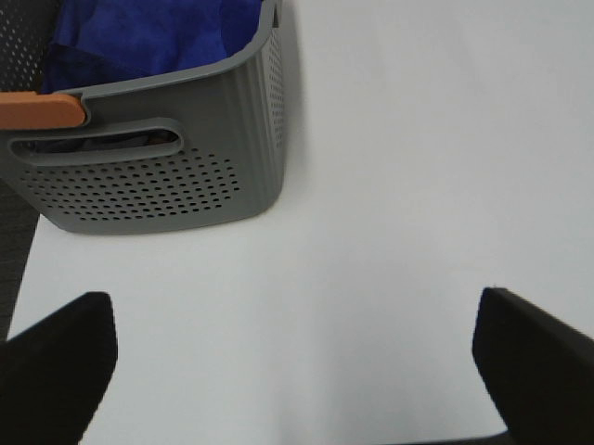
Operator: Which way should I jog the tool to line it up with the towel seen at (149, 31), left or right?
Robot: left
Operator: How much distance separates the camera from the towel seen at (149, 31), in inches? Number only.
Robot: 18.3
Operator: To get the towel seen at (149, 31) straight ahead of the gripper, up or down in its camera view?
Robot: up
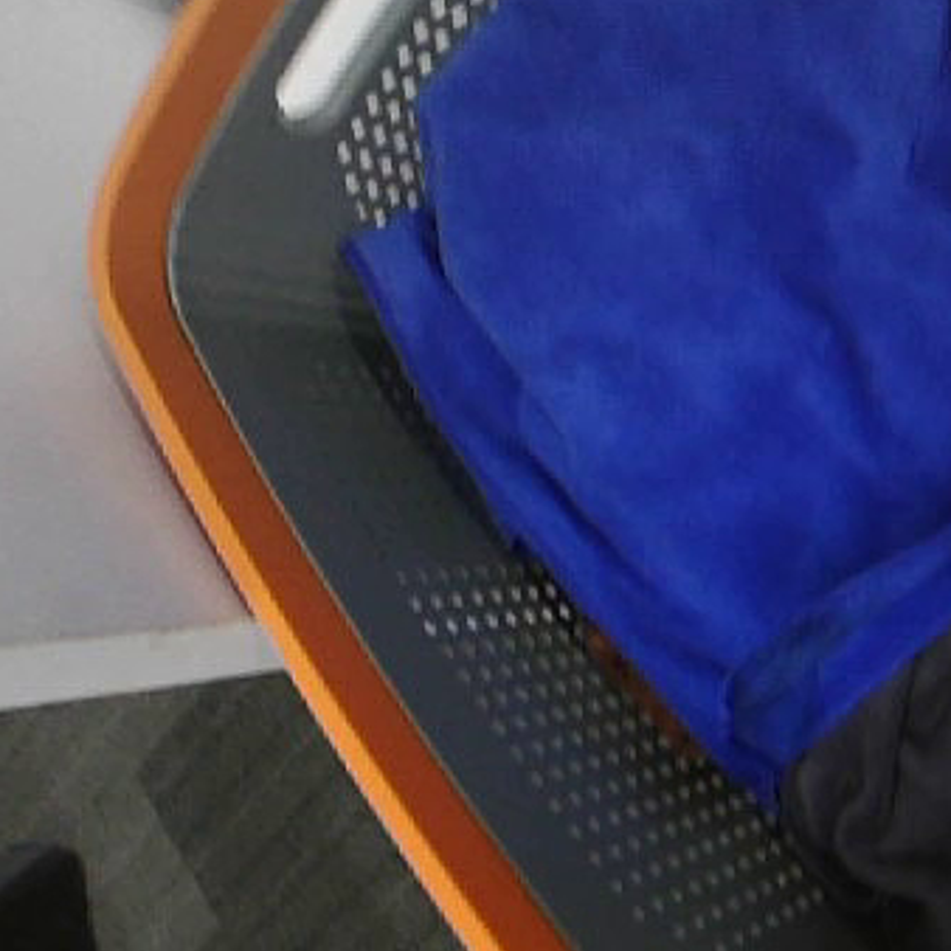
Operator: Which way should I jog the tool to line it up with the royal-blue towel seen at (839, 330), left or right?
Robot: right
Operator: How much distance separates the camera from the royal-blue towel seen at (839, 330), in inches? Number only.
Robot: 16.0
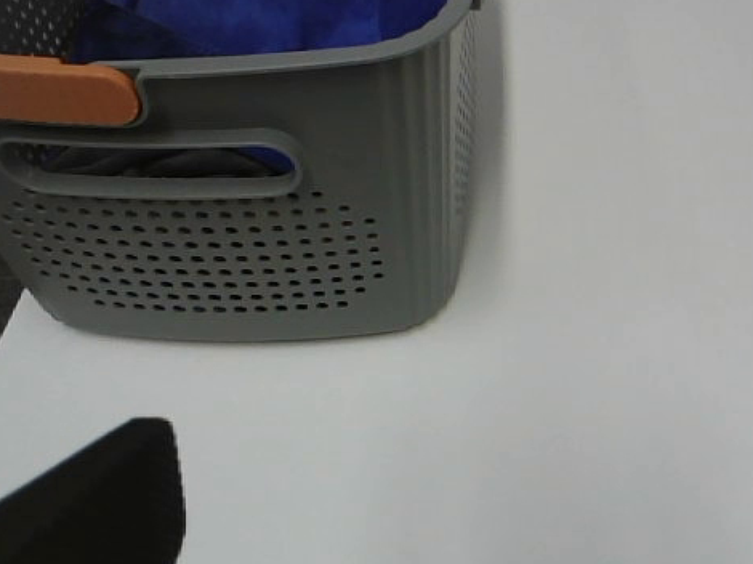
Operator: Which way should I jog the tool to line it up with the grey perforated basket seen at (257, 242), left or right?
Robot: left
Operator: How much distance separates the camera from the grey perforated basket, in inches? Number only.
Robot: 14.2
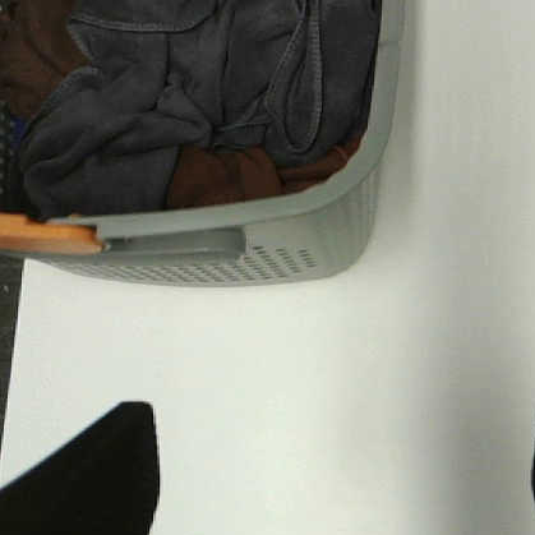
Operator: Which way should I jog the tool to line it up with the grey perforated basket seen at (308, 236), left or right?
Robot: left
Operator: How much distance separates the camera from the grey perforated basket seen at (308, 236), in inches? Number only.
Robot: 11.6
